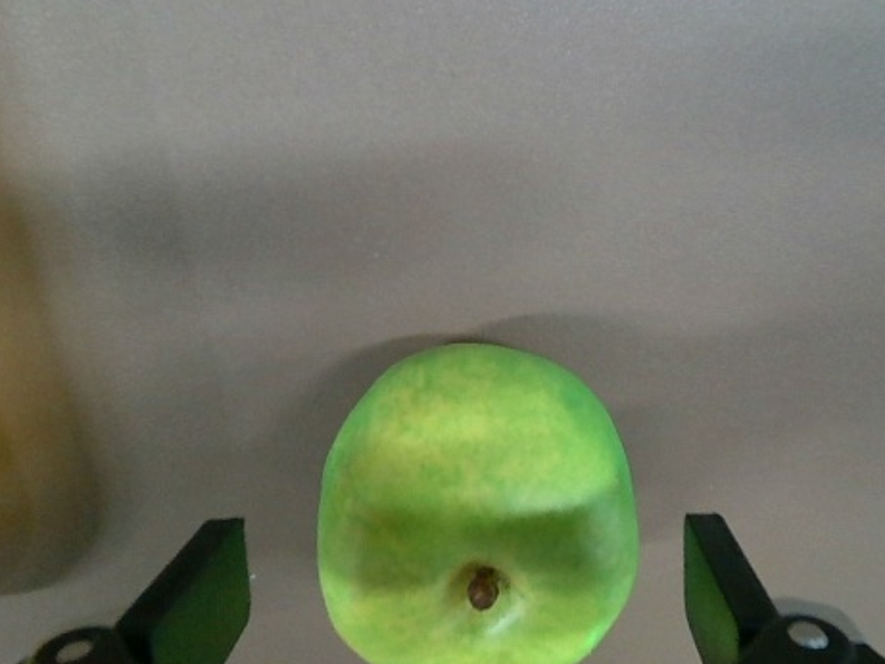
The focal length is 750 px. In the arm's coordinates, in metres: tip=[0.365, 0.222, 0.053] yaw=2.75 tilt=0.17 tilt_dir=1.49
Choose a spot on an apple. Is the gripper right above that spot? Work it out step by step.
Apple: at (473, 509)
Spot straight below the gripper: (466, 530)
Offset right in the image ≈ 0.001 m
Offset up in the image ≈ 0.011 m
Image right, in the arm's axes = (cos(yaw), sin(yaw)) = (cos(2.75), sin(2.75)) = (-0.924, 0.382)
Image up, in the arm's axes = (-sin(yaw), cos(yaw)) = (-0.382, -0.924)
Move = offset right · image right + offset up · image up = 0.001 · (-0.924, 0.382) + 0.011 · (-0.382, -0.924) = (-0.005, -0.010) m
Goal = tip + move = (0.365, 0.222) + (-0.005, -0.010) = (0.360, 0.212) m
Distance to move = √((-0.005)² + (-0.010)²) = 0.011 m
Lined up (within 0.02 m)? 0.011 < 0.02, so yes
